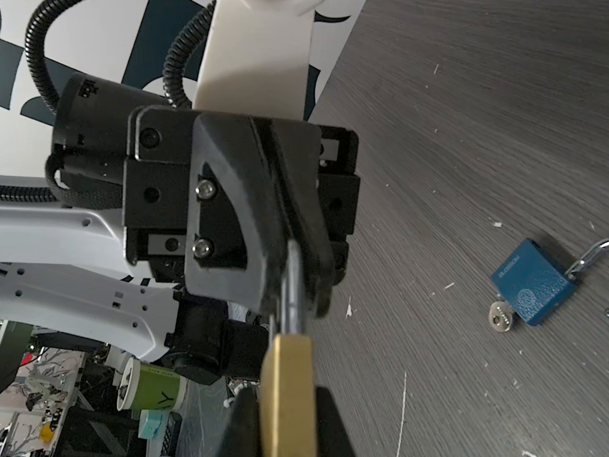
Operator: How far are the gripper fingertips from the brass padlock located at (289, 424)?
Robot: The gap is 2.8 cm.
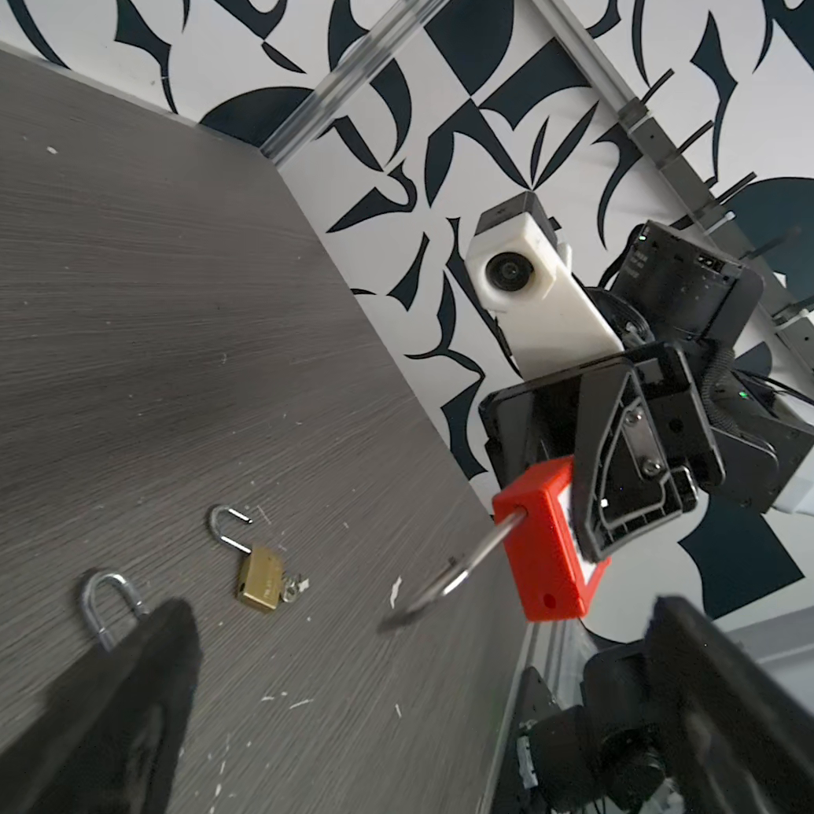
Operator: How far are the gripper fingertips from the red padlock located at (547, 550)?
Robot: The gap is 8.2 cm.
